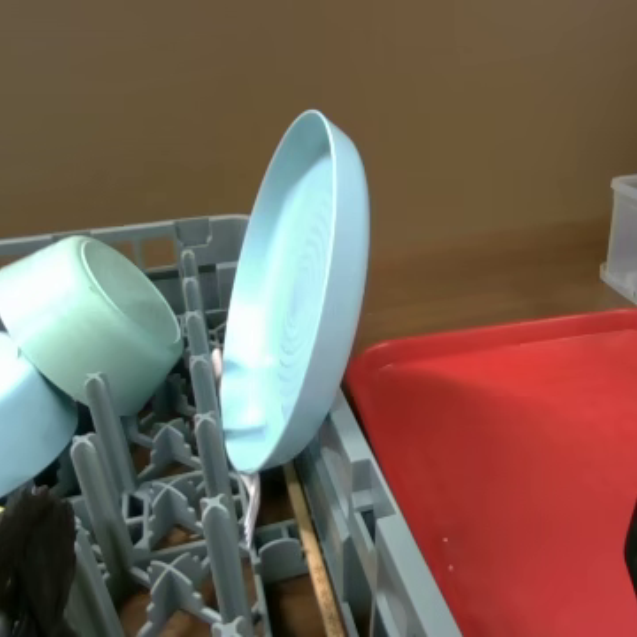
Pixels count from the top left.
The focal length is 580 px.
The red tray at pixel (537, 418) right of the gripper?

yes

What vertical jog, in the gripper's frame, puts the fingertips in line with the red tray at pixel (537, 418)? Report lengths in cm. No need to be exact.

down by 16 cm

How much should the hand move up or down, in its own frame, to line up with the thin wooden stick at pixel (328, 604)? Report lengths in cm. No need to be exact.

down by 15 cm

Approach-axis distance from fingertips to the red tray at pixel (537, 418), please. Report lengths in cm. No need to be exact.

25 cm

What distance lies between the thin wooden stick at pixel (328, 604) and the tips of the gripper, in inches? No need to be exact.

7 in

